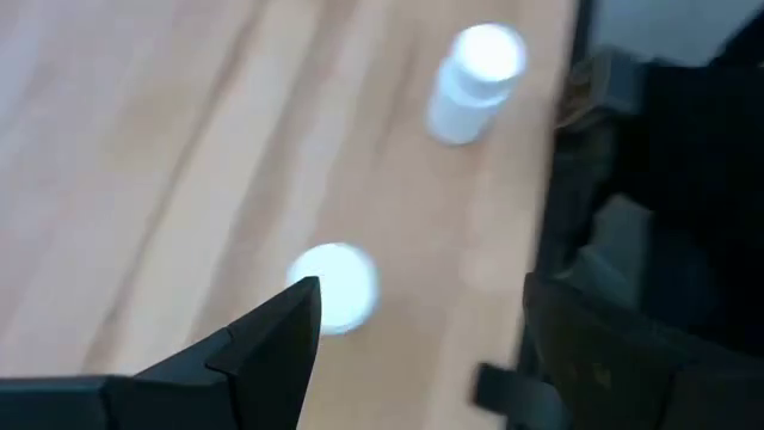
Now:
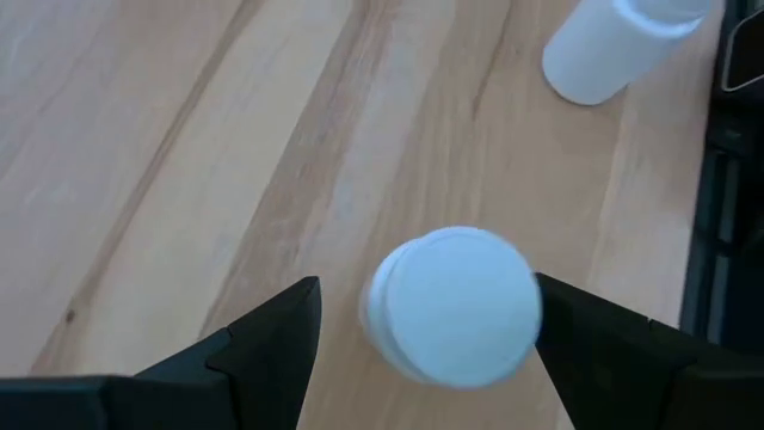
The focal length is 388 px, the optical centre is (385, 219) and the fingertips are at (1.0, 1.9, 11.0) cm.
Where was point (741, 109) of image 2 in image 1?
[573, 135]
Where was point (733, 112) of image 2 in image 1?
[567, 140]
